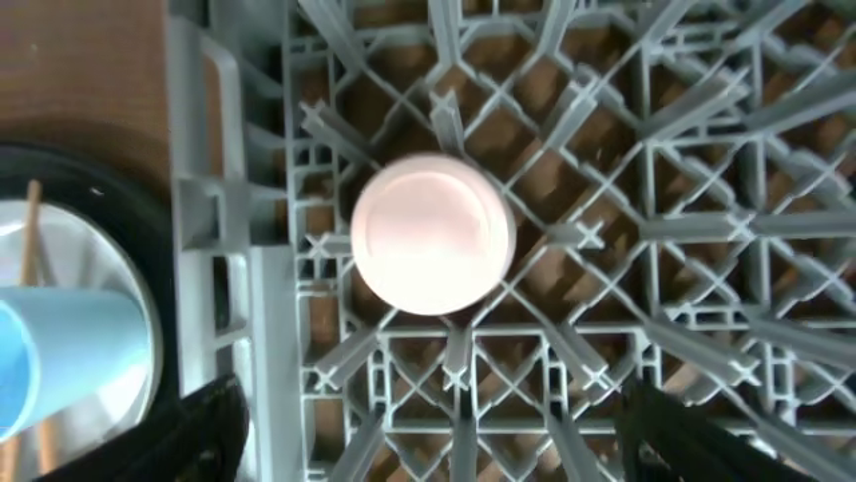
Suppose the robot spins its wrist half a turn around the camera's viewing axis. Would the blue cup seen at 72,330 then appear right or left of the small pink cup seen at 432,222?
right

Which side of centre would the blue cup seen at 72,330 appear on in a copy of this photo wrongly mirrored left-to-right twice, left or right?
left

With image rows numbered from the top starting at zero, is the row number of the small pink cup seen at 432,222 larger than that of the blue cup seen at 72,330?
no

